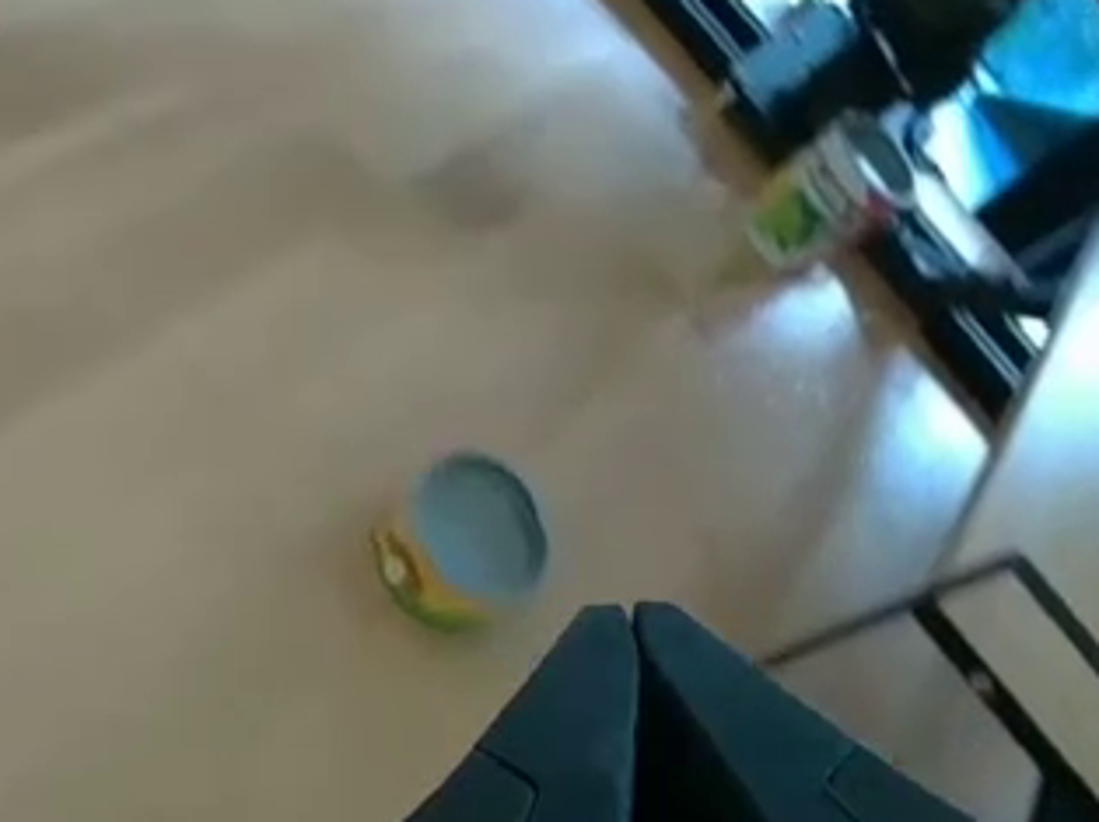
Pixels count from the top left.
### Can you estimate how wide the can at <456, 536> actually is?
2.8 in.

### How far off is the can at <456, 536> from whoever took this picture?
17.3 in.

